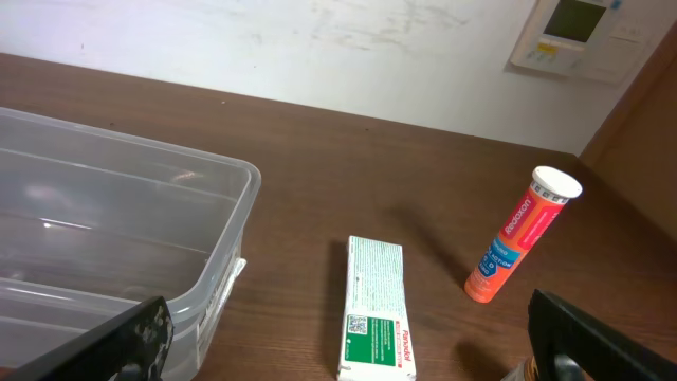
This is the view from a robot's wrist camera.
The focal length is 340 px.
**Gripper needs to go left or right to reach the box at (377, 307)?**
Right, that's it.

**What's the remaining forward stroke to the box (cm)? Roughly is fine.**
12 cm.

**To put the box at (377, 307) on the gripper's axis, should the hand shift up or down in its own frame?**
It's down.

